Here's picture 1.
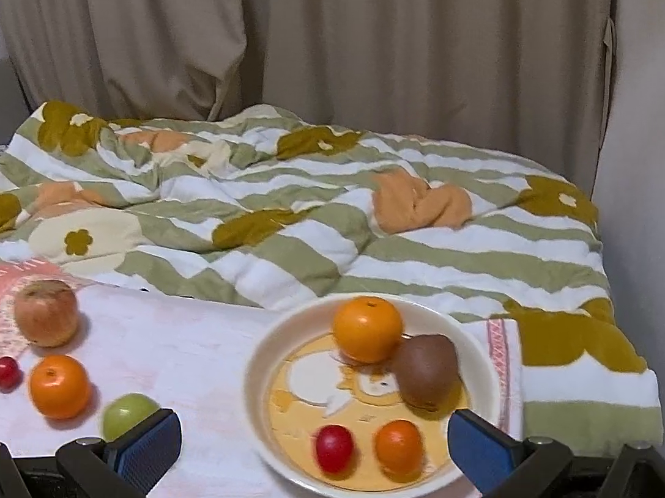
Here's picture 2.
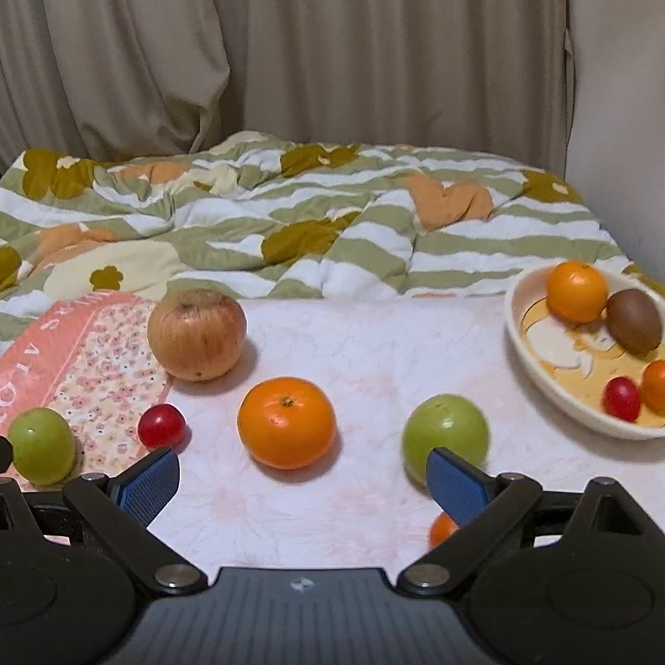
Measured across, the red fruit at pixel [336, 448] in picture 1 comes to 27 millimetres.
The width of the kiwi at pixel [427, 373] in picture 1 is 49 millimetres.
